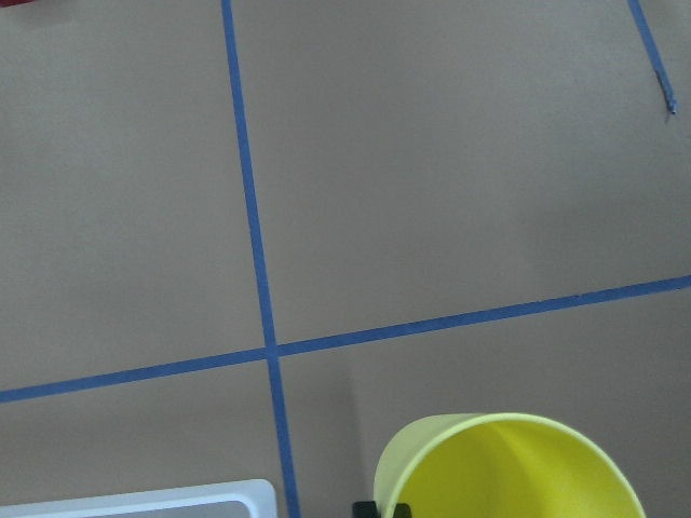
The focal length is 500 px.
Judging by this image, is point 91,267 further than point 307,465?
Yes

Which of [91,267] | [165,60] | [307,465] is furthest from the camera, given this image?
[165,60]

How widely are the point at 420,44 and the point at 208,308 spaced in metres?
0.322

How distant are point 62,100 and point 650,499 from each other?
632 millimetres

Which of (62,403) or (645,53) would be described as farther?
(645,53)

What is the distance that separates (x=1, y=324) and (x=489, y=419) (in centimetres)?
44.3

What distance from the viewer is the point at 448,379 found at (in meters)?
0.416

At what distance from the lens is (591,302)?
425 millimetres

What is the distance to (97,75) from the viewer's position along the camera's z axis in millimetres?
503

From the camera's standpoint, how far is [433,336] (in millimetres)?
425

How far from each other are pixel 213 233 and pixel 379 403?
8.27 inches

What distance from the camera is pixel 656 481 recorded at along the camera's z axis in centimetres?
38.9

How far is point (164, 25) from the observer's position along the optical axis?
0.512 meters

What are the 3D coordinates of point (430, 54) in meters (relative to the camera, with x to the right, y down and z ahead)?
(0.082, -0.202, 0.488)

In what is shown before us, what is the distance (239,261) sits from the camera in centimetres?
45.0

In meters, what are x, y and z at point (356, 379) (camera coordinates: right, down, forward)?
(0.009, 0.098, 0.420)

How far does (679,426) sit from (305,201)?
362 millimetres

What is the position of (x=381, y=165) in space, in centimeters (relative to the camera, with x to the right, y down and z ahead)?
(3.3, -8.9, 46.4)

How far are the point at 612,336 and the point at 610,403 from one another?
0.178 ft

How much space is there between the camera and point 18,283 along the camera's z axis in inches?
17.95

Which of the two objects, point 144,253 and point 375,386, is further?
point 144,253

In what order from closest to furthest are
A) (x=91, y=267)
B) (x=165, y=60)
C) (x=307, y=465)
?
(x=307, y=465) < (x=91, y=267) < (x=165, y=60)

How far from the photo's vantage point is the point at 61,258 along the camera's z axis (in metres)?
0.459
